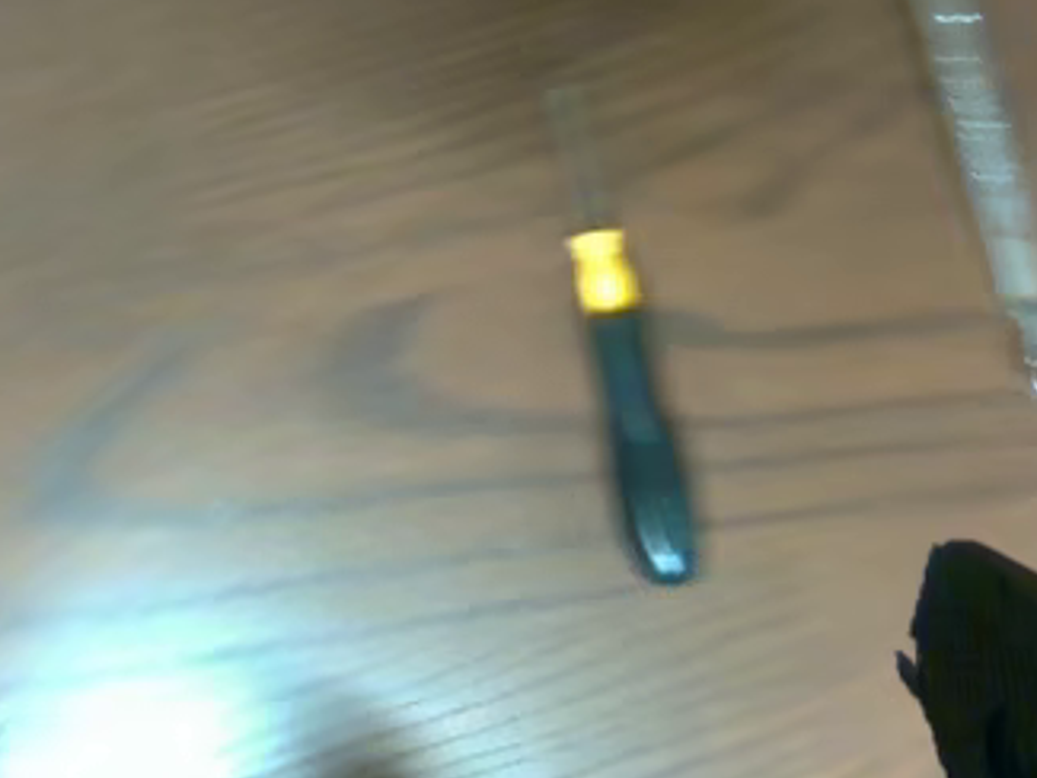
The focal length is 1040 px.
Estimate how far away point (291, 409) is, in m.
0.301
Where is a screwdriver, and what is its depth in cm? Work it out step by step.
Pixel: (649, 467)
Endpoints: (569, 88), (671, 581)
Apparent size = √((671 - 569)² + (581 - 88)²) = 503 px
Physical size ≈ 14.3 cm
Distance = focal length · physical size / apparent size = 1040 · 14.3 / 503 = 29.6 cm
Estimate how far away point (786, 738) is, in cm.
29.3
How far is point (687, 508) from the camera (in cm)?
28.3
